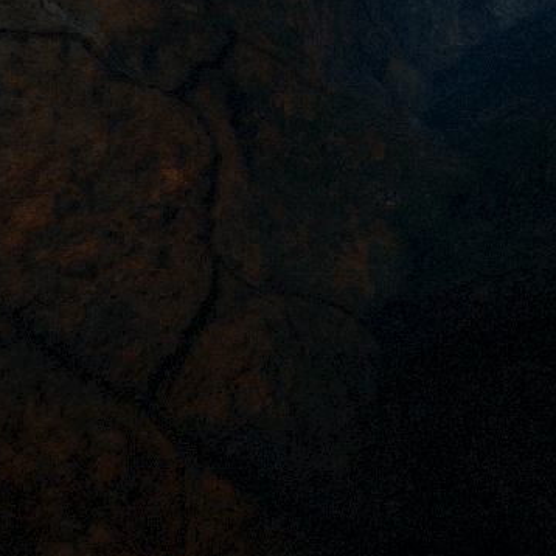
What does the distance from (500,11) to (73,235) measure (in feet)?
26.9

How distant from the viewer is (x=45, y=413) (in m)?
2.51

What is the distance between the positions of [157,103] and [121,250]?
1088mm

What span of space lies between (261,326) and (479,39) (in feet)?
25.8

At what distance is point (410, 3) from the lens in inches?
322

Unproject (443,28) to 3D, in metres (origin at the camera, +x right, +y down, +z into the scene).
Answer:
(3.06, -4.59, 8.38)

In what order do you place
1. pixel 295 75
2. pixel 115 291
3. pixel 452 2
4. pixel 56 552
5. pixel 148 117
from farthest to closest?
pixel 452 2
pixel 295 75
pixel 148 117
pixel 115 291
pixel 56 552

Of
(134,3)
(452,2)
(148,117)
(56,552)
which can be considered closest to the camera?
(56,552)

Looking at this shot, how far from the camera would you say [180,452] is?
266 cm

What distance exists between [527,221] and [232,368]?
101 inches

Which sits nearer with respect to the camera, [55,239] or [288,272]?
[55,239]

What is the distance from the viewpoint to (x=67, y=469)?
8.04 ft

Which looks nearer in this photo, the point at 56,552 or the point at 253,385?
the point at 56,552

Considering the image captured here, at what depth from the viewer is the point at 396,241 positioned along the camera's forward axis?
4571mm

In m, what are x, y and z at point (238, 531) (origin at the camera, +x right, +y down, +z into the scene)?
(-0.17, 1.14, 2.54)

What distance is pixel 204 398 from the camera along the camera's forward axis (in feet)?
9.16

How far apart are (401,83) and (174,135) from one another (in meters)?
5.37

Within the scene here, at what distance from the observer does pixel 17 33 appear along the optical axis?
9.25 ft

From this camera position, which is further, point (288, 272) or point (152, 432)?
point (288, 272)

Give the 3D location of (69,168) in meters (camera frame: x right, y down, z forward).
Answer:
(-1.20, -0.65, 2.88)

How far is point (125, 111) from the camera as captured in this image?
318 cm

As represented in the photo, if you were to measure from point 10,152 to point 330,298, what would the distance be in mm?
2304

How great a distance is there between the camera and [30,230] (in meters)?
2.74
